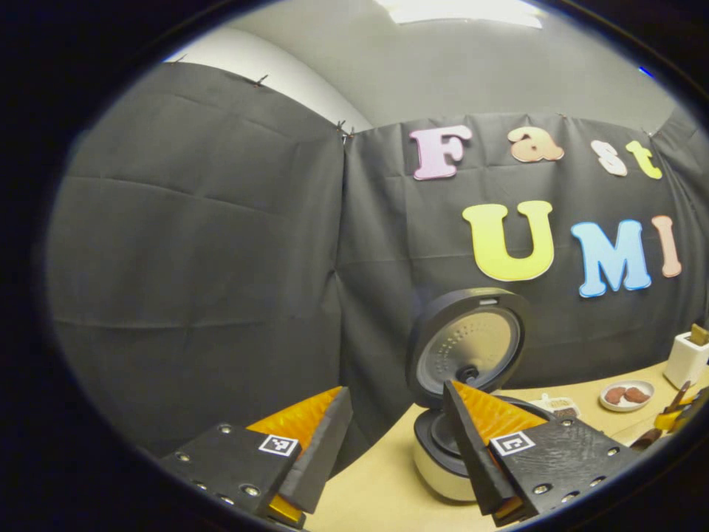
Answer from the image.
A string stretched from the spot at pixel (213, 326) to the spot at pixel (291, 283) would measure 32.9 cm.
A string stretched from the spot at pixel (224, 384) to the spot at pixel (506, 373) would measure 72.1 cm.
A string stretched from the spot at pixel (345, 295) to the spot at pixel (453, 147) would measure 88.3 cm.
The range from the camera to the spot at pixel (549, 136) is 63.5 cm.
In terms of distance to the camera, between the spot at pixel (506, 373) and the spot at pixel (213, 326) the larger belongs to the spot at pixel (213, 326).
Comparing the spot at pixel (345, 295) and the spot at pixel (291, 283), the more distant object is the spot at pixel (345, 295).
